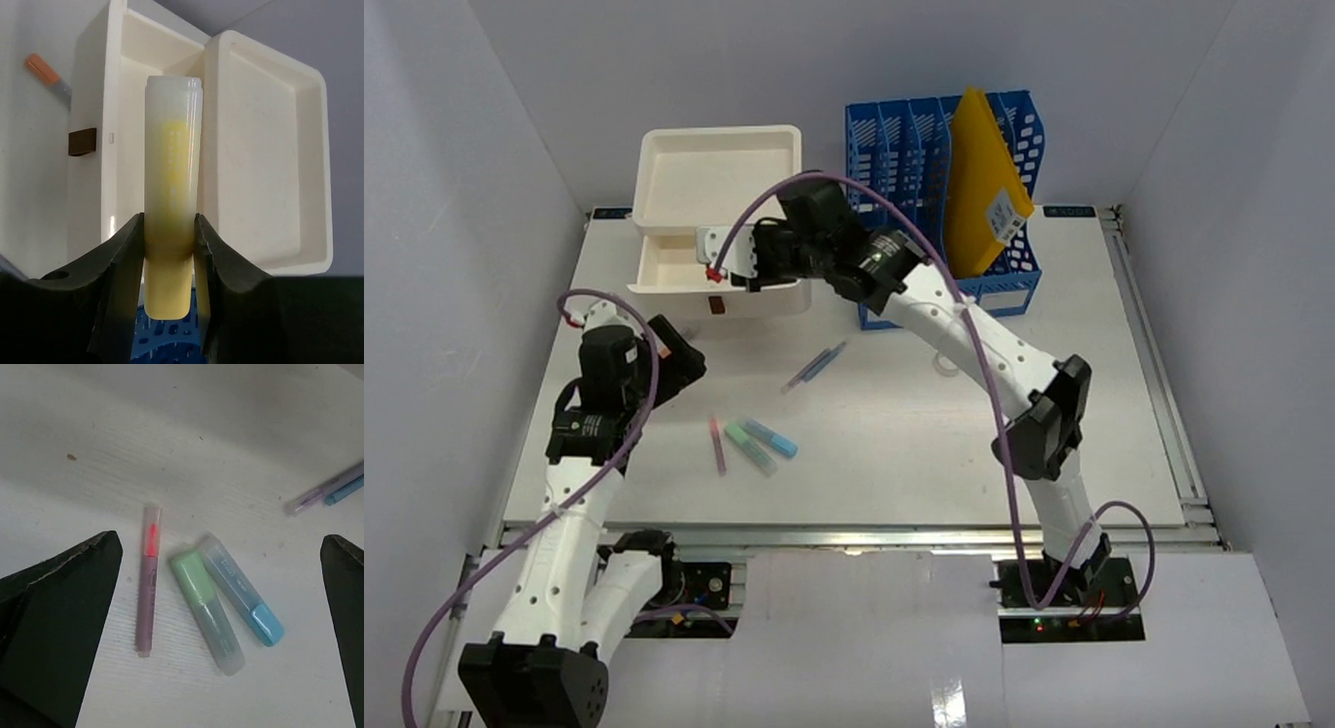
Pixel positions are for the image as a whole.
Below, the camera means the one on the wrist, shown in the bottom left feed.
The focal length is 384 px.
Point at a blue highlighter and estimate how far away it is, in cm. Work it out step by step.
Pixel: (242, 593)
Edge pixels: (201, 539), (277, 641)
Span in pixels = √((277 - 201)² + (641 - 539)²) = 127 px
Real span ≈ 11.7 cm
Distance = focal length · real span / span in pixels = 384 · 11.7 / 127 = 35.4 cm
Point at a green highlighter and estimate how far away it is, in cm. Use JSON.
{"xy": [203, 607], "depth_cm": 31.8}
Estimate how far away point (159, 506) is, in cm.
31.5
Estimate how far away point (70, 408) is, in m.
0.287
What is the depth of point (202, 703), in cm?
33.2
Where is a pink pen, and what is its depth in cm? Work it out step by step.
Pixel: (148, 588)
Edge pixels: (143, 656), (152, 505)
Span in pixels = √((152 - 143)² + (656 - 505)²) = 151 px
Real span ≈ 12.2 cm
Distance = focal length · real span / span in pixels = 384 · 12.2 / 151 = 31.0 cm
